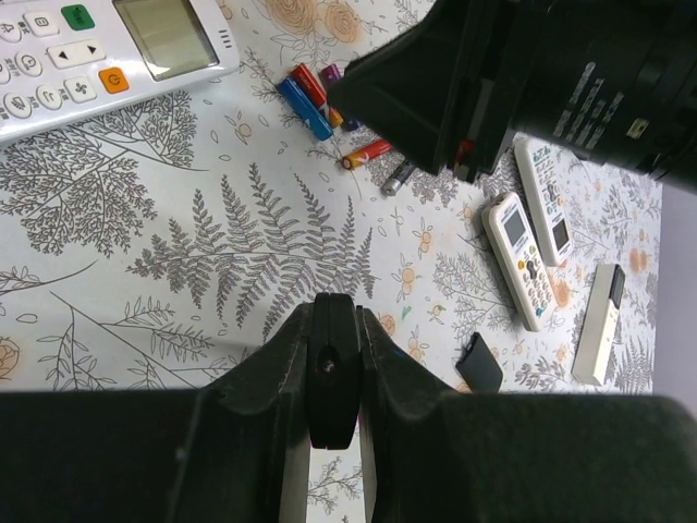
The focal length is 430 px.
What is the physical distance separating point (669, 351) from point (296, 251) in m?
0.723

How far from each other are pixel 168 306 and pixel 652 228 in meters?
0.763

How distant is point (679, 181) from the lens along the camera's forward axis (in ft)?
0.512

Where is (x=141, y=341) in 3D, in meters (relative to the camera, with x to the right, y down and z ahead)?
(-0.095, 0.036, 0.204)

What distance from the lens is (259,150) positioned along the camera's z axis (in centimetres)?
24.7

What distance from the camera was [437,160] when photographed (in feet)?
0.656

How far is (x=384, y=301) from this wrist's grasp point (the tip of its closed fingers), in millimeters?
159

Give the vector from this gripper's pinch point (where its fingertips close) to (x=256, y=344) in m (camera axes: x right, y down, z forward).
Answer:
(-0.046, 0.027, 0.092)

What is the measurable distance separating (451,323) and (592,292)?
0.915 ft

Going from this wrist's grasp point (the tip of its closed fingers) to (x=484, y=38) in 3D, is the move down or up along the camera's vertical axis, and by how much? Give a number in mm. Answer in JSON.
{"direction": "up", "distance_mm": 99}

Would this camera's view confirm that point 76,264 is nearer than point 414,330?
Yes

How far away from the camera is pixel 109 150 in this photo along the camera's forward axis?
0.198 m

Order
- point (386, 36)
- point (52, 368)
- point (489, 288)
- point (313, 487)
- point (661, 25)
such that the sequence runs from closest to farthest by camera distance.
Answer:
point (661, 25) < point (52, 368) < point (313, 487) < point (386, 36) < point (489, 288)

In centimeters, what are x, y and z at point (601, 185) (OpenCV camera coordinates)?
(34.5, -10.5, 55.8)

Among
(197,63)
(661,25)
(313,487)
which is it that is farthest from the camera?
(313,487)

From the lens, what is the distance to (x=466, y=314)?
1.196ft

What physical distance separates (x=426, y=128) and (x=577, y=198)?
0.391 m

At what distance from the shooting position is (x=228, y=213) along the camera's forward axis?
0.234 meters

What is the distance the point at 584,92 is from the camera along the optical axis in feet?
0.491

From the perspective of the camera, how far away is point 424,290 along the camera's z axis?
33.2 cm

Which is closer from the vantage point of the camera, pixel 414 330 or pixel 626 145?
pixel 626 145

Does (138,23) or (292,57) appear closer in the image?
(138,23)

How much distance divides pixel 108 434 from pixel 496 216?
1.192ft

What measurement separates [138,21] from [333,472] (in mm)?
269

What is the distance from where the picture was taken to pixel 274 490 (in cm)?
6.6

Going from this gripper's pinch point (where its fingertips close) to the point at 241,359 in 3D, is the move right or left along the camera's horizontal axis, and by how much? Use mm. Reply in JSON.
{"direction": "left", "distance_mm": 53}

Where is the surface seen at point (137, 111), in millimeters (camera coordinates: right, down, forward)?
(-98, -75, 206)
